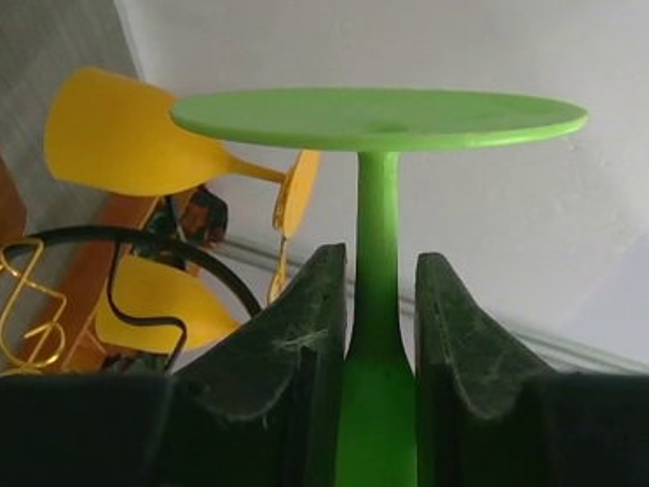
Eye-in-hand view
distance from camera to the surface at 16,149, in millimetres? Roughly 592 millimetres.
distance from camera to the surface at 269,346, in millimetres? Roughly 92 millimetres.
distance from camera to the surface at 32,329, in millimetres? Roughly 717 millimetres.
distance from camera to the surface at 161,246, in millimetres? Roughly 563 millimetres.
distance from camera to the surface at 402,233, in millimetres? Roughly 903 millimetres.
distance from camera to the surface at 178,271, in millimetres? Roughly 658 millimetres.
